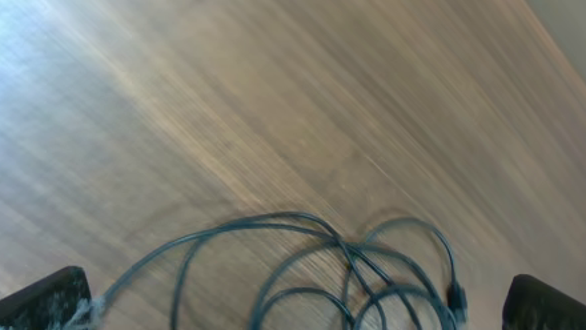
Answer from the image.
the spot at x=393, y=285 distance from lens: 14.0 inches
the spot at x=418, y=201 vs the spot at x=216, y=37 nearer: The spot at x=216, y=37
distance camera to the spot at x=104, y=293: 10.7 inches
